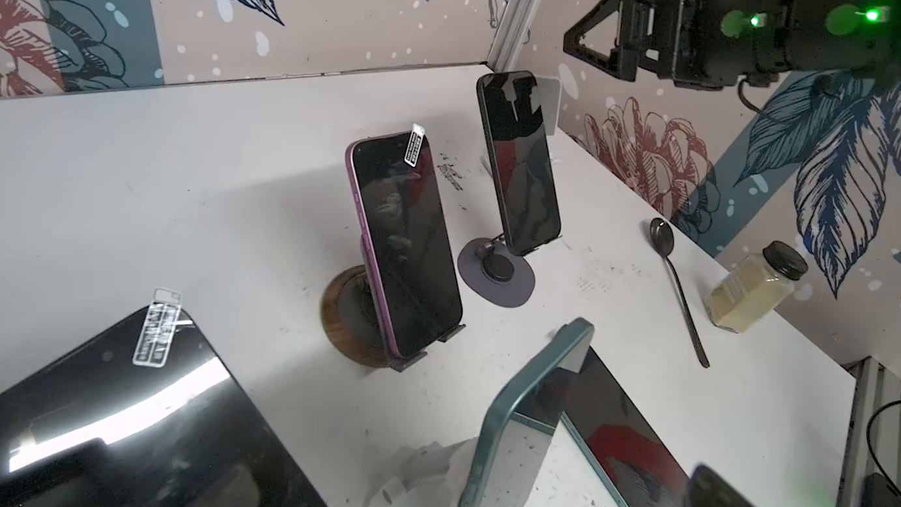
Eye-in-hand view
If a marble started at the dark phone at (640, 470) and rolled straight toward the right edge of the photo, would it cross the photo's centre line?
no
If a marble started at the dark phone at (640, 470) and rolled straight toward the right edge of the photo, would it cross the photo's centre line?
no
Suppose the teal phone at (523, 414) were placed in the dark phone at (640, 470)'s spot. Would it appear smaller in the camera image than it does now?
yes
